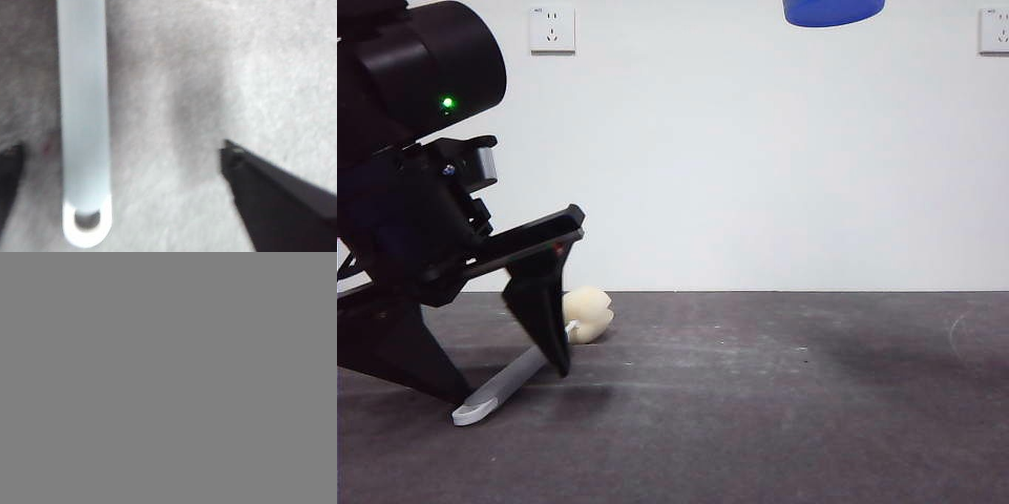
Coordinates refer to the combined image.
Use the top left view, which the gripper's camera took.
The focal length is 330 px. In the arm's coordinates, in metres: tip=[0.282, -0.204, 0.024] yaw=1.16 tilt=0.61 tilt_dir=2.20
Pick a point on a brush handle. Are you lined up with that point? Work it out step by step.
Brush handle: at (83, 76)
Going straight down, the gripper lands at: (113, 151)
Error right in the picture ≈ -0.017 m
Error up in the picture ≈ 0.031 m
Picture right, in the arm's axes = (cos(yaw), sin(yaw)) = (cos(1.16), sin(1.16)) = (0.399, 0.917)
Picture up, in the arm's axes = (-sin(yaw), cos(yaw)) = (-0.917, 0.399)
Move = error right × picture right + error up × picture up = -0.017 × (0.399, 0.917) + 0.031 × (-0.917, 0.399) = (-0.035, -0.003) m
New position = tip + move = (0.282, -0.204) + (-0.035, -0.003) = (0.247, -0.207) m
Distance to move = √((-0.035)² + (-0.003)²) = 0.035 m
Lined up (within 0.02 m)? 0.035 ≥ 0.02, so no
